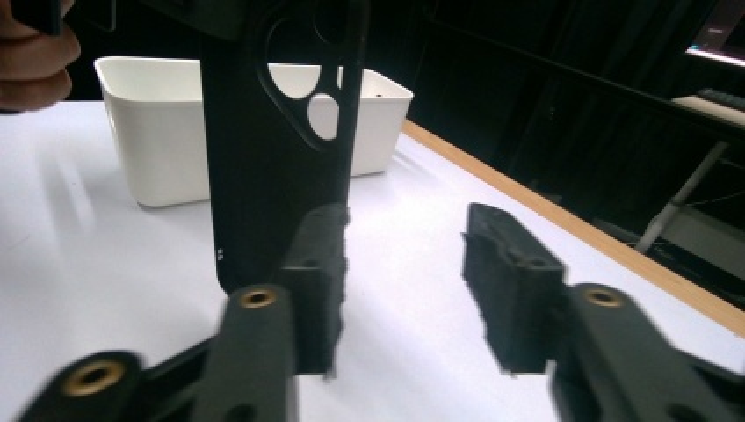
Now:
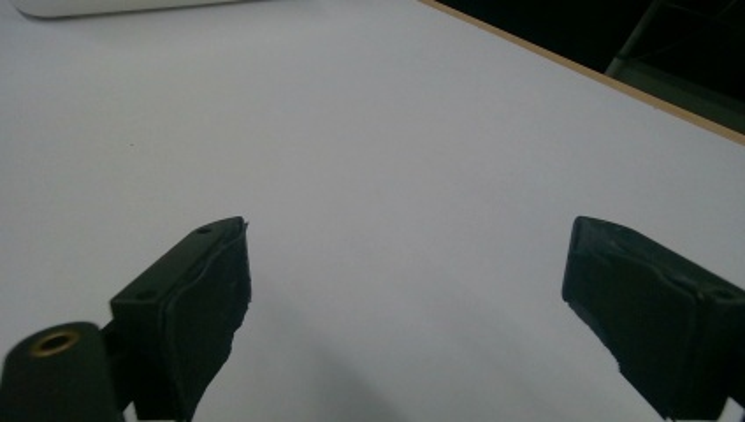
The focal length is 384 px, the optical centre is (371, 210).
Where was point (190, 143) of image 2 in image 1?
hidden
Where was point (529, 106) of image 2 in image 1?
hidden
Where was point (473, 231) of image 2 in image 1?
out of view
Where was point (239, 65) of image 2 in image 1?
hidden
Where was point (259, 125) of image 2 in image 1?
hidden
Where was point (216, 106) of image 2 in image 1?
hidden
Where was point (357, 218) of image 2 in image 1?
out of view
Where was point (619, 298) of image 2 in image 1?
on the gripper
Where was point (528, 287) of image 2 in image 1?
out of view
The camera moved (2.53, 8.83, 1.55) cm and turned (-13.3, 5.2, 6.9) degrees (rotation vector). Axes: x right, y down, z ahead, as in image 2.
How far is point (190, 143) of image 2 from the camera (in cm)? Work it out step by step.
Same point in image 1: hidden, so can't triangulate
Depth ≈ 20.8 cm
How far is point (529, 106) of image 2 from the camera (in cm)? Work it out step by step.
Same point in image 1: hidden, so can't triangulate
Depth ≈ 31.5 cm
